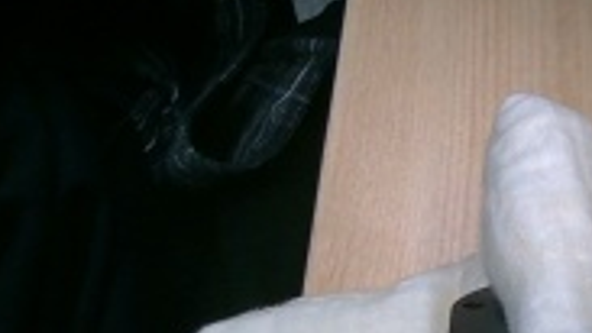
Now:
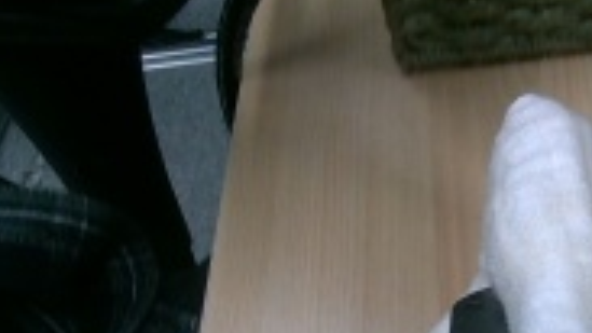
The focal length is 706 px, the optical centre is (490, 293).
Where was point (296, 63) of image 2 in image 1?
out of view
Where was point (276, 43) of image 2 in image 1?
out of view
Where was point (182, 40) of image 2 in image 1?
out of view
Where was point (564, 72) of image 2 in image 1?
out of view
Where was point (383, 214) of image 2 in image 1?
out of view
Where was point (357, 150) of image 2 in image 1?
out of view
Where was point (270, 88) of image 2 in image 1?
out of view
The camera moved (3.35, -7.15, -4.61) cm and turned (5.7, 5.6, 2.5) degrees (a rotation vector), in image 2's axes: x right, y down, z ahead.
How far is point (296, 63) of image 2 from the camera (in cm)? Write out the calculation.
In image 1: out of view, so can't triangulate
Depth by eye ≈ 31.5 cm
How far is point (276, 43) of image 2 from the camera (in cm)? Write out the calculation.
In image 1: out of view, so can't triangulate
Depth by eye ≈ 32.4 cm
